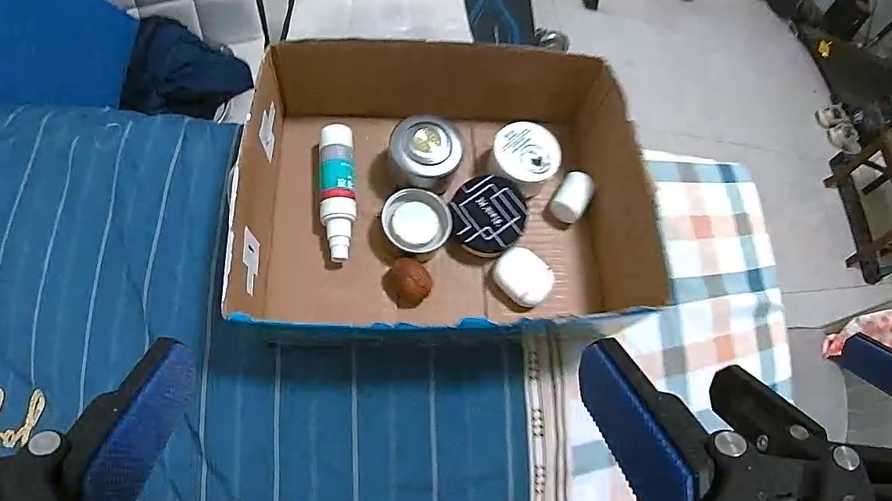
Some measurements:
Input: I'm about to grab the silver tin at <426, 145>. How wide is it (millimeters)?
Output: 67
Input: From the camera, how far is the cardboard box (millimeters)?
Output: 420
